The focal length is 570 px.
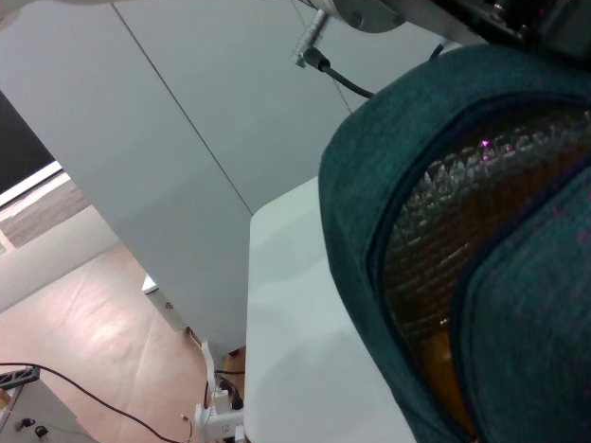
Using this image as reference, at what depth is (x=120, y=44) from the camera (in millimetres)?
1466

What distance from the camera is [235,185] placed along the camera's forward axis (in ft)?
5.267

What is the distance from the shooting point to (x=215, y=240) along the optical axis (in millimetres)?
1674

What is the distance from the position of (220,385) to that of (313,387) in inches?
50.91

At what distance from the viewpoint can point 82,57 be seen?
4.852 ft

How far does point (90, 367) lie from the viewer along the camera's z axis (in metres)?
2.300

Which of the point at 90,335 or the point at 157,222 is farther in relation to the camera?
the point at 90,335

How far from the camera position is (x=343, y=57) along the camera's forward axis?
1.459 m

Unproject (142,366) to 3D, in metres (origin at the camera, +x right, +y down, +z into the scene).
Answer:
(-0.557, 0.530, 2.107)

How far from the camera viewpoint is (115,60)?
1481 mm

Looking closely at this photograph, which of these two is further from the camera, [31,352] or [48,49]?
[31,352]

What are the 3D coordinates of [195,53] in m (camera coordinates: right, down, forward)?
(-0.254, -0.429, 1.474)

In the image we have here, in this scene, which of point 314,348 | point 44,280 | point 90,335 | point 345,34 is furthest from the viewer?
point 44,280

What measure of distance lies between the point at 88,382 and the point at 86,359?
20.1cm

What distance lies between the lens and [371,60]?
145.5 cm

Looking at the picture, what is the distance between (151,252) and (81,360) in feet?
3.186

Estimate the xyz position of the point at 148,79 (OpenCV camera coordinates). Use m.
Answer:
(-0.381, -0.369, 1.498)

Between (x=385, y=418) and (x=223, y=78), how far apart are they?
1296 millimetres

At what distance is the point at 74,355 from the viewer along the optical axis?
8.148 feet

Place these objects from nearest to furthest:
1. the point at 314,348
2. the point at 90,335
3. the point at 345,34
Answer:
the point at 314,348 → the point at 345,34 → the point at 90,335

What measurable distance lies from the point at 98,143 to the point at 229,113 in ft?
1.205

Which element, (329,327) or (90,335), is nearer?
(329,327)

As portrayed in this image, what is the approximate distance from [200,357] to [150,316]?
1.832ft
